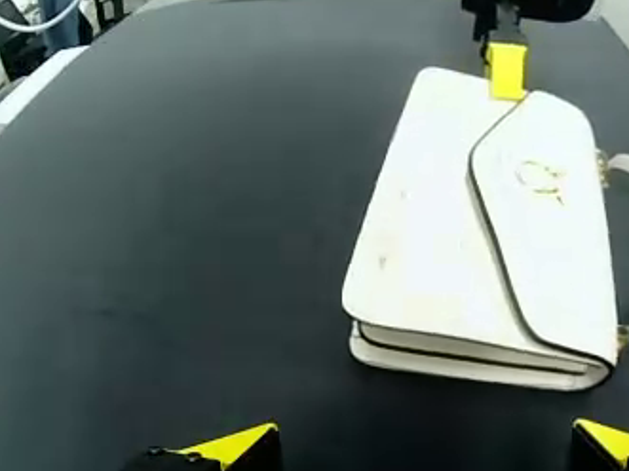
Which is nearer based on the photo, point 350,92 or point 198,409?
point 198,409

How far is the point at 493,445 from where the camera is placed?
6.51 inches

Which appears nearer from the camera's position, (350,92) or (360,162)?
(360,162)

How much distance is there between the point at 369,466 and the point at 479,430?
0.193 feet

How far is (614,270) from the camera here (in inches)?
8.47

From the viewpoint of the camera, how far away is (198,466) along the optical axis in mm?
77

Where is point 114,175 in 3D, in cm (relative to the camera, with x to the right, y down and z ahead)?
(-19.2, -5.9, 34.6)

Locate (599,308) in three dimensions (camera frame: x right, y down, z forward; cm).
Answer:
(12.7, 3.1, 14.6)

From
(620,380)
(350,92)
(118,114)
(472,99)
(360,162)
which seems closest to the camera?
(620,380)

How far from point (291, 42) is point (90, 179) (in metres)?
0.28

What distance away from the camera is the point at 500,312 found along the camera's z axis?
15.1 centimetres

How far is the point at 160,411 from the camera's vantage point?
203 millimetres

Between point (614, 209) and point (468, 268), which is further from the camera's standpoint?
point (614, 209)

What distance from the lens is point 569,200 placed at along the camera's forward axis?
0.18 meters

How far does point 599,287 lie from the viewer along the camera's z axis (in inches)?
5.98

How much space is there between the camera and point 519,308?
0.490 feet

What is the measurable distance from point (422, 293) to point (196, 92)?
36.5 centimetres

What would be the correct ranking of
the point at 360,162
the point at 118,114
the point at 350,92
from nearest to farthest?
1. the point at 360,162
2. the point at 350,92
3. the point at 118,114

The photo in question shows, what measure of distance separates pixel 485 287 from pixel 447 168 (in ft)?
0.25

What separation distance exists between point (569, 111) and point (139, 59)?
56.6 cm

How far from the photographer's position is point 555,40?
450 mm

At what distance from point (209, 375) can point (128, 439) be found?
6.6cm

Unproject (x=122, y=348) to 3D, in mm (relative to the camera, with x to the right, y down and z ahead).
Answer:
(-127, 66, 232)
